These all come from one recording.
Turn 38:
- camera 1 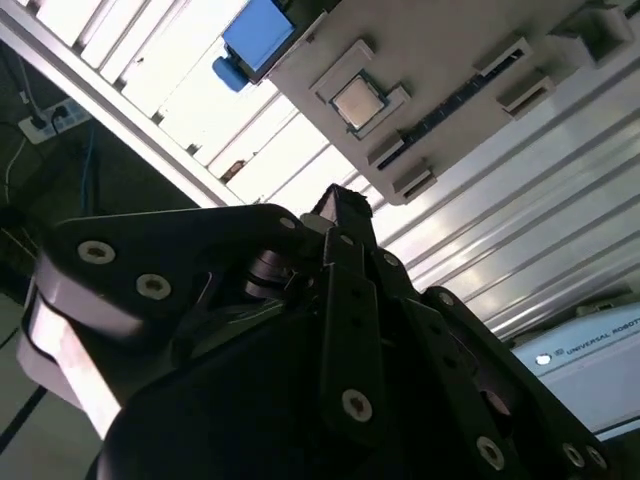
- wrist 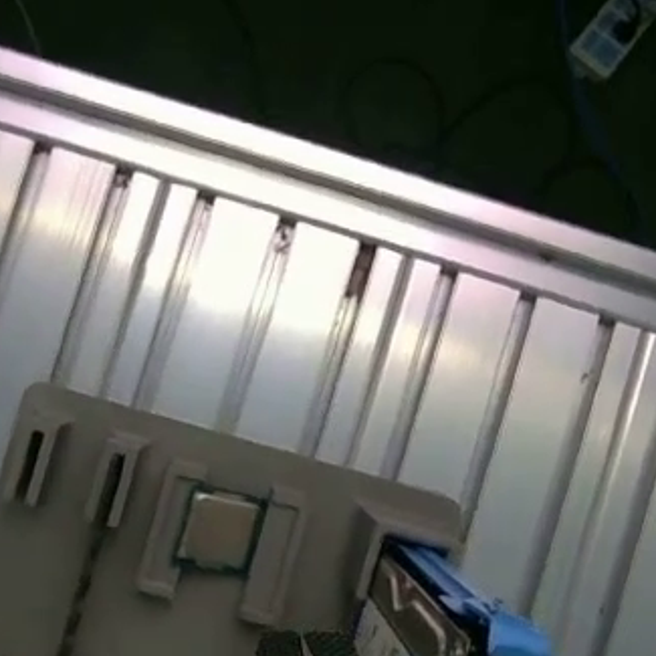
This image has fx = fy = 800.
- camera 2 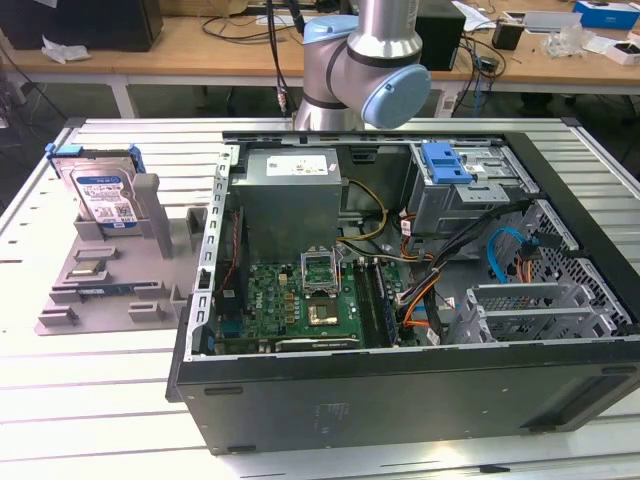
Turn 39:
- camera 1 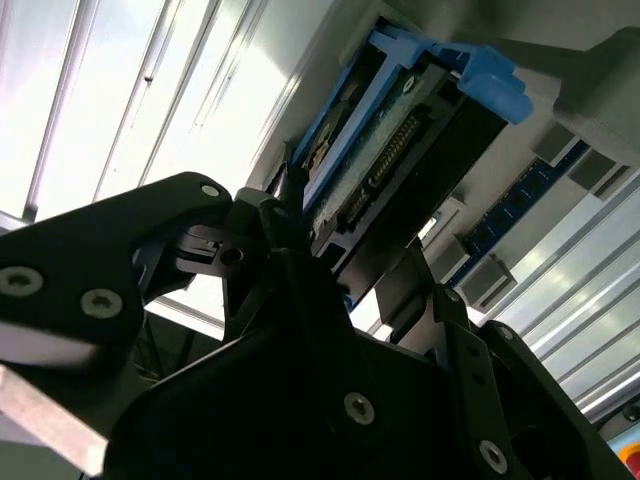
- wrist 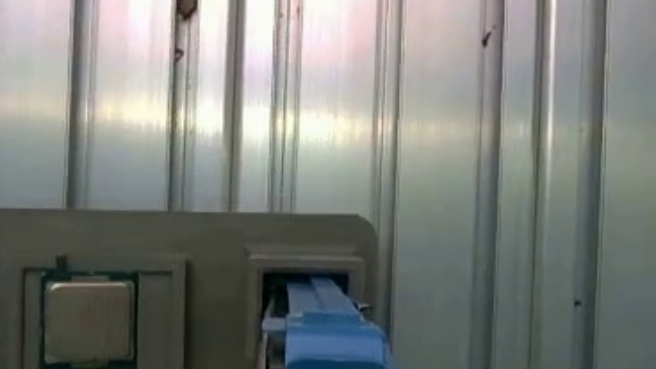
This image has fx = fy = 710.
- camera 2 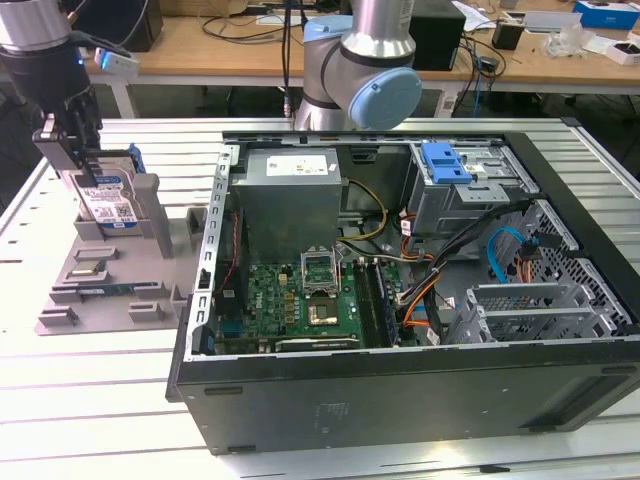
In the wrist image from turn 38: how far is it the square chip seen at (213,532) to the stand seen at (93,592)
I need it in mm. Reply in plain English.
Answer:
I get 62mm.
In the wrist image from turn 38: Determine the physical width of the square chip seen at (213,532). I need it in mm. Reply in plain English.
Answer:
Best guess: 32mm.
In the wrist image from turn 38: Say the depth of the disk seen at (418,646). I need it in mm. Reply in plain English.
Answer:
Looks like 254mm.
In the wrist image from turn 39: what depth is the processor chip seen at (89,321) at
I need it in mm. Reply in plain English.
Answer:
I'd say 260mm.
